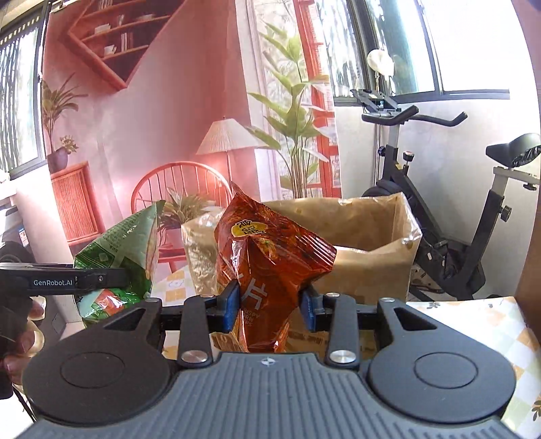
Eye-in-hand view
(1) I want to know how far the red bag seen at x=270, y=256 is from the camera.
Solution: About 4.8 in.
(2) Which is at a greater distance from the camera, point x=440, y=42 or point x=215, y=401?
Solution: Point x=440, y=42.
(3) Does point x=255, y=171 sit beyond the 60 in mark from the camera? (yes/no)
Solution: No.
(4) Would you say point x=353, y=43 is behind point x=269, y=318, depth-wise, from the camera's view? (yes/no)
Solution: Yes.
(5) Now find how far point x=215, y=401 is from the red bag seen at x=270, y=256.
Solution: About 3.3 in.
(6) Tell me if point x=329, y=57 is beyond 70 in from the camera. (yes/no)
Solution: No.
